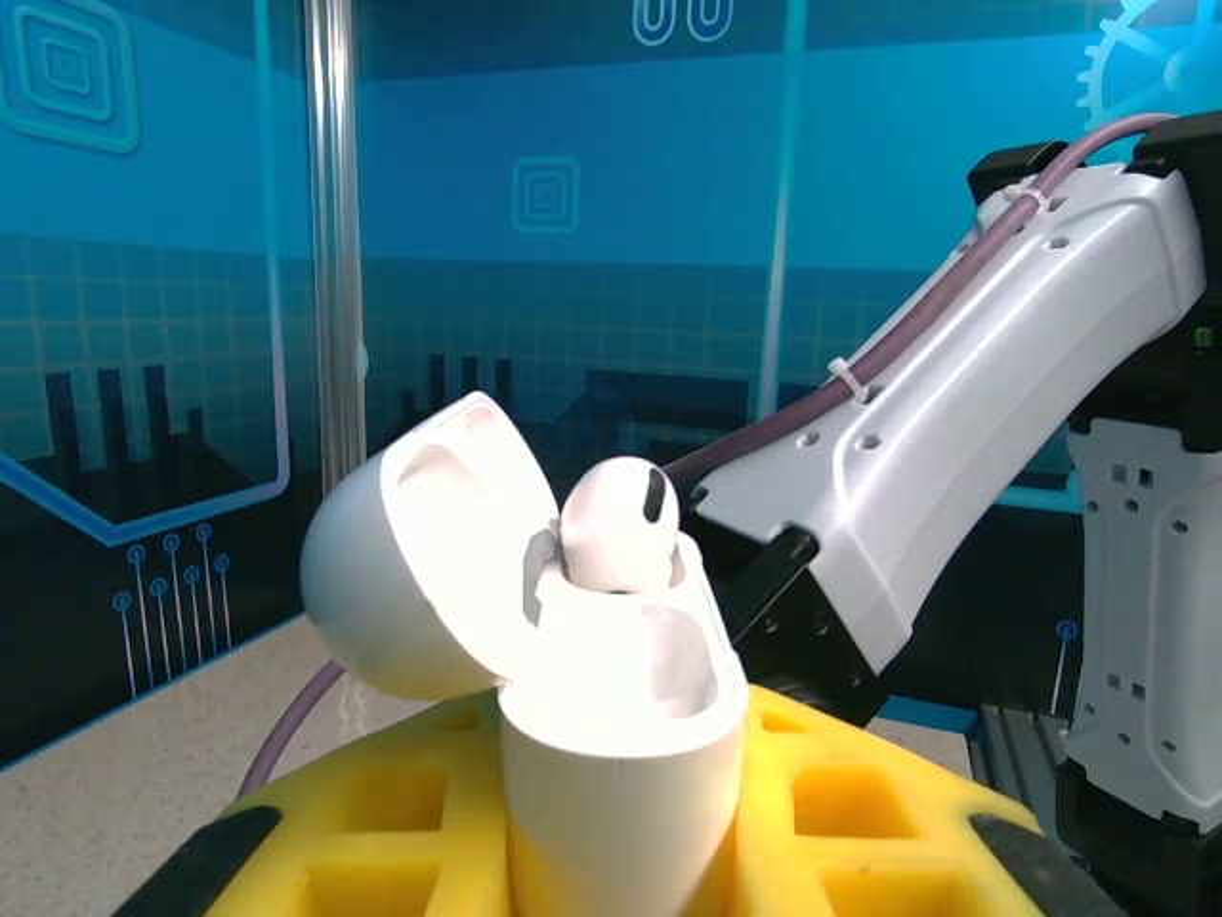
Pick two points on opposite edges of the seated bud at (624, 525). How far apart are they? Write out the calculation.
True span: about 1.4 cm
Endpoints: (560, 525), (678, 525)
Span in the image = 678 - 560 = 118 px
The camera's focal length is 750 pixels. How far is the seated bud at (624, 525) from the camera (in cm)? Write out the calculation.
Depth = focal length * true span / span in the image = 750 * 1.4 / 118 = 8.9 cm
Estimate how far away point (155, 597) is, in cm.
70.3
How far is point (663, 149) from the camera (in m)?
0.725
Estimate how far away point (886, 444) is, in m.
0.202
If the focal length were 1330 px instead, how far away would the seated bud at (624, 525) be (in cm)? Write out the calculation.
Depth = focal length * true span / span in the image = 1330 * 1.4 / 118 = 15.8 cm
